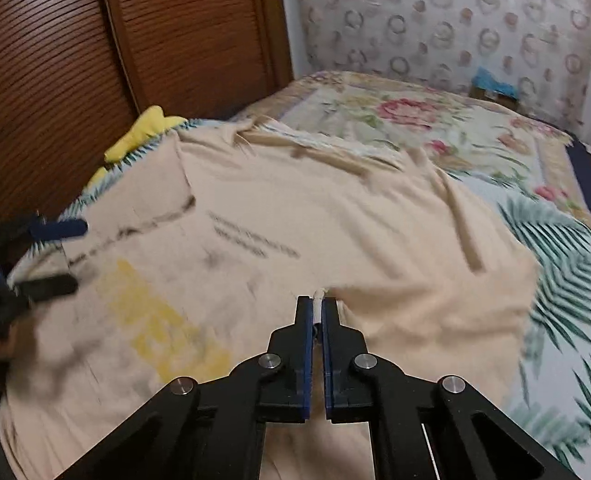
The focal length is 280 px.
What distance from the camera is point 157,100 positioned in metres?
0.81

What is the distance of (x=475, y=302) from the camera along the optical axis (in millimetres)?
201

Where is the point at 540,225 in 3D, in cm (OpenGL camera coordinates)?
(27.9, 1.5, -23.7)

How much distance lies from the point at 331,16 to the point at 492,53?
1180 millimetres

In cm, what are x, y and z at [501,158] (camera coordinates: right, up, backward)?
(68.4, 27.4, -74.7)

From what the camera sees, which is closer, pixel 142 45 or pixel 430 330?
pixel 430 330

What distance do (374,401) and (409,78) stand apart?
215.4 centimetres

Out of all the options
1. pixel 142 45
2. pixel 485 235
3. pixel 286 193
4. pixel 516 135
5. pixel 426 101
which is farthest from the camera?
pixel 426 101

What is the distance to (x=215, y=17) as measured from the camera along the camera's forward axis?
0.83m

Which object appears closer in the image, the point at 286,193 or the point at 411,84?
the point at 286,193

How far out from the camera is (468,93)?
59.07 inches

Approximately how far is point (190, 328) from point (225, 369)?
5.4cm

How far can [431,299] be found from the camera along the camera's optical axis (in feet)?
0.69

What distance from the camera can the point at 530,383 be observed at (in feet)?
0.47

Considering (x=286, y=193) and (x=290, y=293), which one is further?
(x=286, y=193)

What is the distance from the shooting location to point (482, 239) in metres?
0.23

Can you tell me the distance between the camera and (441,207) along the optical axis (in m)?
0.27

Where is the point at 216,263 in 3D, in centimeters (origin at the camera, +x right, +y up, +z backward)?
(-8.0, -2.4, -28.0)

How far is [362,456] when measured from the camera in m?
0.14

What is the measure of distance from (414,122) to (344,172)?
813 mm

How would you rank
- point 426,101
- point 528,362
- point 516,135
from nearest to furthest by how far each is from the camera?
point 528,362, point 516,135, point 426,101

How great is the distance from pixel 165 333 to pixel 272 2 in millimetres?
1483

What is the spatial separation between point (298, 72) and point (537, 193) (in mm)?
2106
